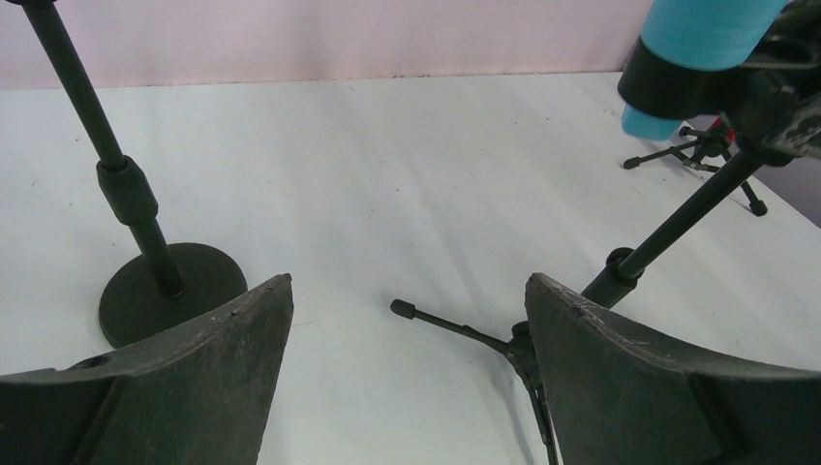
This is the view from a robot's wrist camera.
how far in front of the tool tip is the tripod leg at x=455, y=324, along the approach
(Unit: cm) 9.7 cm
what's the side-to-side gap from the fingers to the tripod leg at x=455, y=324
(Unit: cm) right: 3.9 cm
